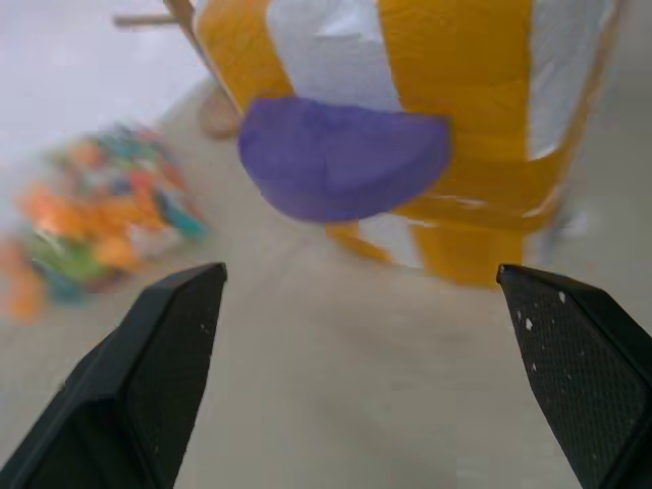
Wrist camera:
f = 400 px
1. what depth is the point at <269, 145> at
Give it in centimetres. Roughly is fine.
17
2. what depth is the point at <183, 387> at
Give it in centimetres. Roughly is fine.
7
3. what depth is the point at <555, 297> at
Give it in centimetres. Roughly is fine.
8
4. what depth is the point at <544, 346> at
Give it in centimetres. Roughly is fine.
8
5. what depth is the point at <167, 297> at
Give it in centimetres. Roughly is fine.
7
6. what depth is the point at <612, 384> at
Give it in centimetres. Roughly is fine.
6
